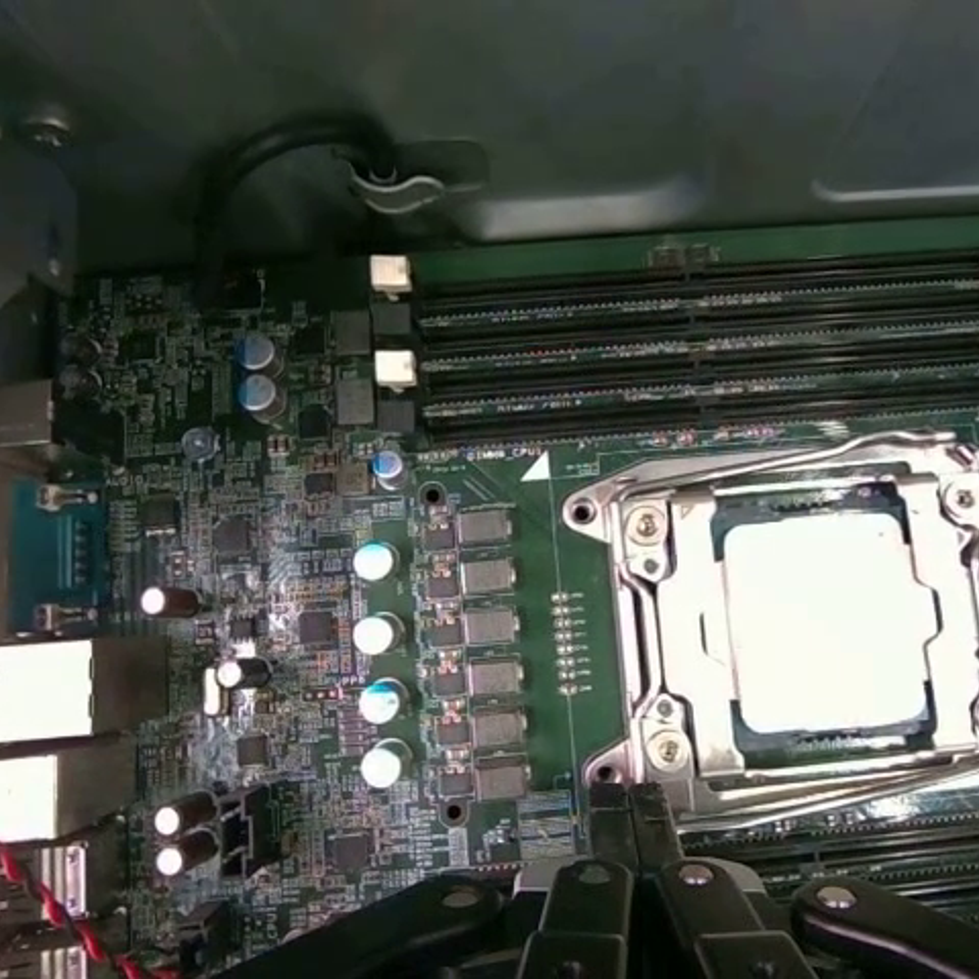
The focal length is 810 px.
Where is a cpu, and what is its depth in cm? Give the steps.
Location: (829, 614)
Endpoints: (821, 514), (844, 729)
Apparent span = √((844 − 821)² + (729 − 514)²) = 216 px
True span ≈ 4.4 cm
Distance from the camera = focal length × true span ÷ apparent span = 810 × 4.4 ÷ 216 = 16.5 cm
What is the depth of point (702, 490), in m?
0.172
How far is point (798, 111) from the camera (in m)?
0.151
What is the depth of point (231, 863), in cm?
15.3
